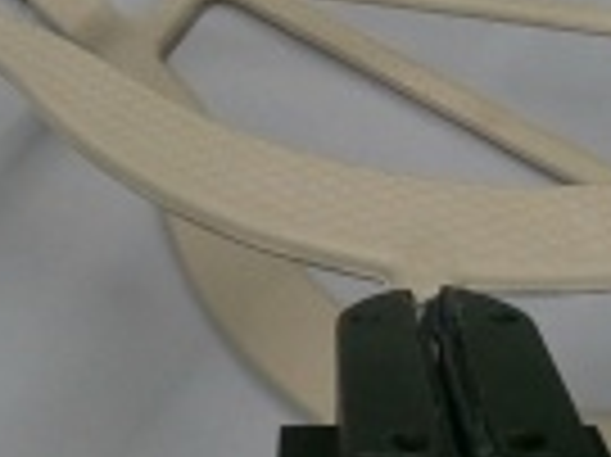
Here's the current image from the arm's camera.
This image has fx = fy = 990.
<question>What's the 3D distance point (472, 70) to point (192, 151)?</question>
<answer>About 87mm.</answer>
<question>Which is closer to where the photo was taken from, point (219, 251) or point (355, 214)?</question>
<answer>The nearer one is point (355, 214).</answer>
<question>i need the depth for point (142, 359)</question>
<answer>Depth: 172mm.</answer>
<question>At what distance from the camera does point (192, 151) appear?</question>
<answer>Depth: 128mm.</answer>
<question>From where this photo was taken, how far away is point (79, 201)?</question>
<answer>That's 184mm.</answer>
